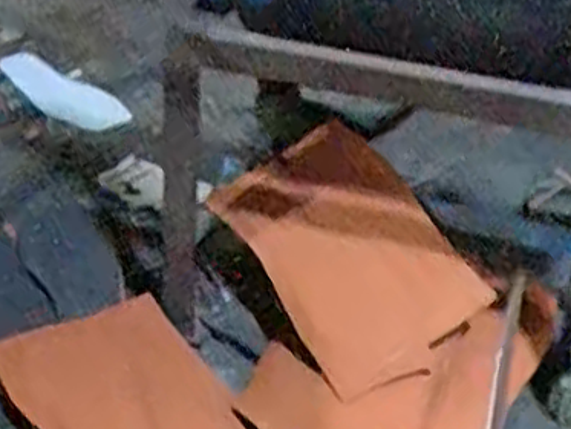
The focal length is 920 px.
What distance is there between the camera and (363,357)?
79.6 cm

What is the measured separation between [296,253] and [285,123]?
0.453 ft

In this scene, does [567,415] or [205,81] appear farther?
[205,81]

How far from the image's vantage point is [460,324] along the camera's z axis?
81.7cm

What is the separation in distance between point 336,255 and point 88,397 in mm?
256

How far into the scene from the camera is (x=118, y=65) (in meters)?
1.219

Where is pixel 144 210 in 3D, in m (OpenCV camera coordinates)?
(-0.159, -0.004, 1.065)

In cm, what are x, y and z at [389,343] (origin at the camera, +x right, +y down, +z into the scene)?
(9.2, 11.4, 80.6)

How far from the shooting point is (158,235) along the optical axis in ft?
3.136

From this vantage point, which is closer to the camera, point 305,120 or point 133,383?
point 133,383

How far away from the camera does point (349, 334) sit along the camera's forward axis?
811 mm

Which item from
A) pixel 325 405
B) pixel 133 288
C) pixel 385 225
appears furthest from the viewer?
pixel 133 288

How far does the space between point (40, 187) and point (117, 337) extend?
0.386m

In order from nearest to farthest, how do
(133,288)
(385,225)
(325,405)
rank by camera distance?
(325,405), (385,225), (133,288)

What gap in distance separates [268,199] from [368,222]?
4.53 inches

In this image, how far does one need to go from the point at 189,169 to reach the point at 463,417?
1.216 ft

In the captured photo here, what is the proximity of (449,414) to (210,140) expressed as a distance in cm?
36.1

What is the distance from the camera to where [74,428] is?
746 mm

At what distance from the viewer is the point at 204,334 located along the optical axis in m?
0.931

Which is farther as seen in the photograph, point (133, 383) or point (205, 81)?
point (205, 81)

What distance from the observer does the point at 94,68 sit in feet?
4.164

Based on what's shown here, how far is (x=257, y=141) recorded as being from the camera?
929 millimetres

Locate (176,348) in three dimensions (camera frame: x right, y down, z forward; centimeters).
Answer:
(-9.5, 11.8, 81.5)
